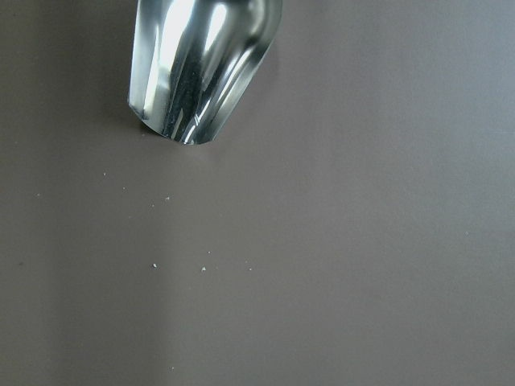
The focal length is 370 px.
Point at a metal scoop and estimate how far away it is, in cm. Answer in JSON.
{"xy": [199, 52], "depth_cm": 26.9}
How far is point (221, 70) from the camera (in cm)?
27.3
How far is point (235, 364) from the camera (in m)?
0.310
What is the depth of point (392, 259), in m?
0.310
